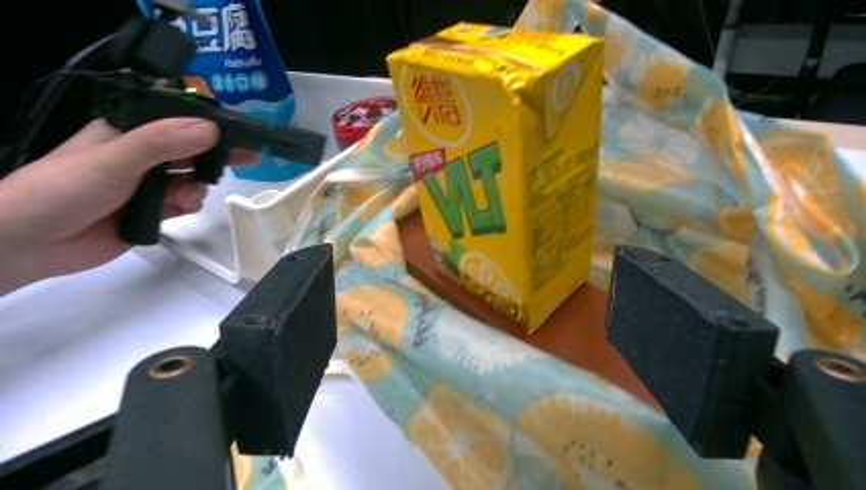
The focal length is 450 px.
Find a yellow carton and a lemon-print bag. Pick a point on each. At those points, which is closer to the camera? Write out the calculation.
Yellow carton: at (497, 86), depth ≈ 12.5 cm
Lemon-print bag: at (730, 188), depth ≈ 18.2 cm
Depths: 12.5 < 18.2
Closer: yellow carton
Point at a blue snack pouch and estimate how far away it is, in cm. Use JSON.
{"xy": [235, 70], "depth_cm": 38.3}
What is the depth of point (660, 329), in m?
0.082
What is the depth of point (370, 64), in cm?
162.6
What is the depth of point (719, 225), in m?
0.192
